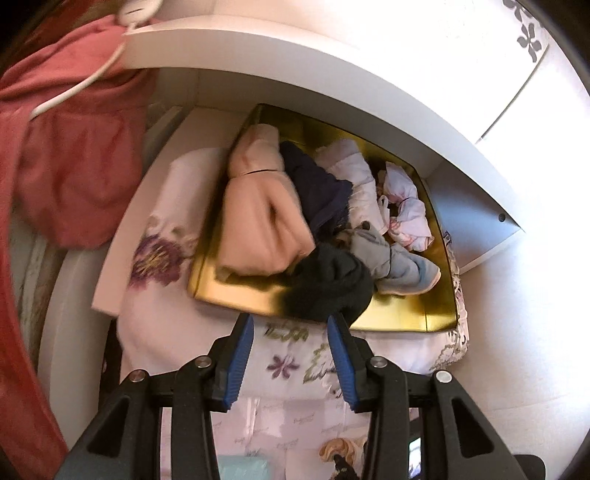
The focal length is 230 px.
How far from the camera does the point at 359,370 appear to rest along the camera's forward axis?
7.1 centimetres

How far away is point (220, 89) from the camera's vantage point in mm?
297

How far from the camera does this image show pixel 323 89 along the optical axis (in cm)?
10.9

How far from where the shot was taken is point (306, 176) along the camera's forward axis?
228 mm

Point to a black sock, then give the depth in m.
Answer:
[332,284], 0.168 m

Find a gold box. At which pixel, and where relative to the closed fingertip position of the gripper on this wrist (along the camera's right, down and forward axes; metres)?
[236, 292], offset (-0.045, -0.003, 0.055)

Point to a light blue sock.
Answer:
(406, 266)

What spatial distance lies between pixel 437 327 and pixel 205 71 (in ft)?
1.690

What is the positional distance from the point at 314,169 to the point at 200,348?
0.210 metres

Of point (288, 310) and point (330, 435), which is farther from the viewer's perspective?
point (330, 435)

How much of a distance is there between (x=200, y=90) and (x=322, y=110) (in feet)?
0.716

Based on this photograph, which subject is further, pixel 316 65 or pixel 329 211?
pixel 329 211

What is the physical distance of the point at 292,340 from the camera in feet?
0.630

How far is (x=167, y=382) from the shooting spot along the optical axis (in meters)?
0.066

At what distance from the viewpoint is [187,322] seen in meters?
0.171

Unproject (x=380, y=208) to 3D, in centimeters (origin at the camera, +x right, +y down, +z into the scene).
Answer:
(11.2, -5.7, 26.2)

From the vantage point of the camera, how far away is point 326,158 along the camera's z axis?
0.941 ft

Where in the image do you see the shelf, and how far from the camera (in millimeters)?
(332,74), 100 millimeters

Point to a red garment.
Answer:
(74, 166)

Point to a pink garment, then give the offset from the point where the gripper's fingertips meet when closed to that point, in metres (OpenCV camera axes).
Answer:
[258,222], offset (-0.025, -0.060, 0.045)

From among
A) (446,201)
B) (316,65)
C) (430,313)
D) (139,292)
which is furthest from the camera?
(446,201)

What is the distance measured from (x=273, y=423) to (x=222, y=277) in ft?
0.713

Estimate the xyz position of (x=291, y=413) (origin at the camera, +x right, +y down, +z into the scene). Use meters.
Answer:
(0.001, 0.217, 0.254)
